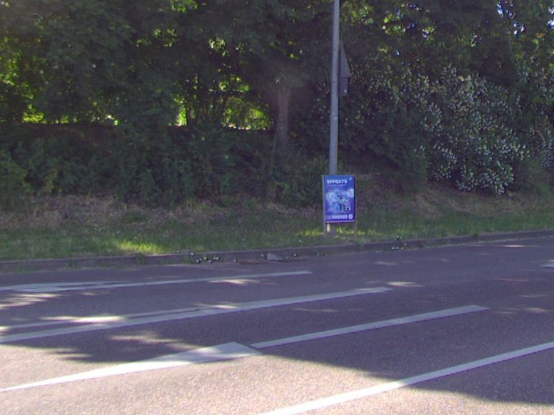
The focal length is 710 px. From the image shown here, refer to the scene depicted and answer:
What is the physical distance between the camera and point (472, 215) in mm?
17505

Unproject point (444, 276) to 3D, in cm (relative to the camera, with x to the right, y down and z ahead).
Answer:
(229, 90, 954)

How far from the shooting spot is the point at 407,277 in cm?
954

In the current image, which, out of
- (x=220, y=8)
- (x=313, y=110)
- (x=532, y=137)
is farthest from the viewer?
(x=532, y=137)

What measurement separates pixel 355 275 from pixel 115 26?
19.8 ft

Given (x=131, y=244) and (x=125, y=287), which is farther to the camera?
(x=131, y=244)

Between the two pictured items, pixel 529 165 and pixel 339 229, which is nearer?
pixel 339 229

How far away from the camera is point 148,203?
14.6 meters

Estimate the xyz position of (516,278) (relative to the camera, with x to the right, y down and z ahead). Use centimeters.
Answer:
(323, 93, 935)

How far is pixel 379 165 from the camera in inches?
767

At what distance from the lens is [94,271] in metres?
10.3

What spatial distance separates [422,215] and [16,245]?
918cm

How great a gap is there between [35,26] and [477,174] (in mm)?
12713

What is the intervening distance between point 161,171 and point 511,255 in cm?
739

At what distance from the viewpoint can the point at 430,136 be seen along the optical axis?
19873mm

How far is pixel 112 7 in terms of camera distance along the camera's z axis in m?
12.9

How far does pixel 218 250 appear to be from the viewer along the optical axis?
1166 cm

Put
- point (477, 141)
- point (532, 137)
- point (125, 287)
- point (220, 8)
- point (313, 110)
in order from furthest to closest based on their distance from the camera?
point (532, 137), point (477, 141), point (313, 110), point (220, 8), point (125, 287)

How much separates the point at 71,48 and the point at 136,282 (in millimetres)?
4740

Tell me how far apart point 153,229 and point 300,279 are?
15.6 ft

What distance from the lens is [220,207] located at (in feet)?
49.9

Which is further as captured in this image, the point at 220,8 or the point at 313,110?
the point at 313,110

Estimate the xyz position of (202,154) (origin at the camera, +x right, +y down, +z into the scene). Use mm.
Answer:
(-1553, -1099, 15229)
